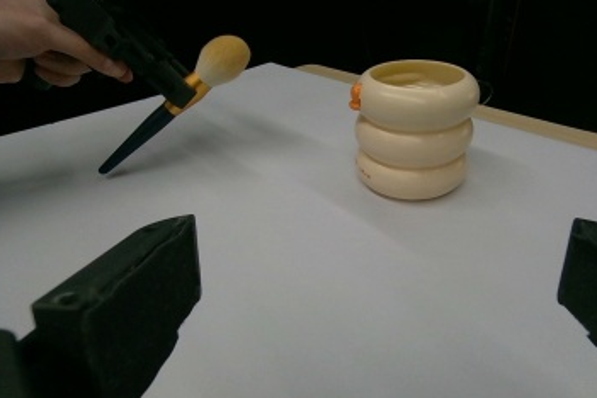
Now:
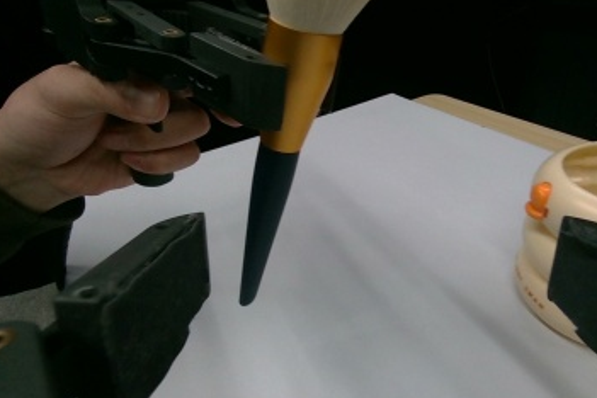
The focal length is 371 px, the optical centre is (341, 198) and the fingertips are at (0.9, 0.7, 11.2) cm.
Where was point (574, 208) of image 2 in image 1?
[378, 97]
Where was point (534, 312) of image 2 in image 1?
[366, 184]
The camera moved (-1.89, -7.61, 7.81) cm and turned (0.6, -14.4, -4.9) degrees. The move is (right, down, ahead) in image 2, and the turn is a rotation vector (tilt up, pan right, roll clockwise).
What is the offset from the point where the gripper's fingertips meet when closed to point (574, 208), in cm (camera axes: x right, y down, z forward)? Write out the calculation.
Match in image 1: (378, 97)
Lens distortion: small
Without the rotation = (378, 97) rotated by (-0.6, 14.4, 4.9) degrees = (486, 103)
Shift in y = 103 − 208 = -105 px
Pixels from centre = 103 − 198 = -95 px
Depth = (focal length × move down − pixels from centre × move ahead) ÷ shift = (371 × (-7.61) − (-95) × 7.81) ÷ (-105) = (-2823.31 − (-741.95)) ÷ (-105) = -2081.36 ÷ (-105) = 19.8 cm
Right of the camera = (x − centre x) × depth ÷ focal length = (574 − 341) × 19.8 ÷ 371 = 12.4 cm
Down from the camera = (y − centre y) × depth ÷ focal length = (208 − 198) × 19.8 ÷ 371 = 0.5 cm
Offset = (right, down, depth) − fingertips = (12.4, 0.5, 19.8) − (0.9, 0.7, 11.2) = (11.5, -0.2, 8.6) cm
Would closing now pinch that exact spot? no
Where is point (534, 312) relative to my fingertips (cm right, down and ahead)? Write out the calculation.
Match in image 1: (366, 184)
Lens distortion: small
Without the rotation = (366, 184) rotated by (-0.6, 14.4, 4.9) degrees = (464, 194)
Shift in y = 194 − 312 = -118 px
Pixels from centre = 194 − 198 = -4 px
Depth = (focal length × move down − pixels from centre × move ahead) ÷ shift = (371 × (-7.61) − (-4) × 7.81) ÷ (-118) = (-2823.31 − (-31.24)) ÷ (-118) = -2792.07 ÷ (-118) = 23.7 cm
Right of the camera = (x − centre x) × depth ÷ focal length = (534 − 341) × 23.7 ÷ 371 = 12.3 cm
Down from the camera = (y − centre y) × depth ÷ focal length = (312 − 198) × 23.7 ÷ 371 = 7.3 cm
Offset = (right, down, depth) − fingertips = (12.3, 7.3, 23.7) − (0.9, 0.7, 11.2) = (11.4, 6.6, 12.5) cm
Would closing now pinch that exact spot? no
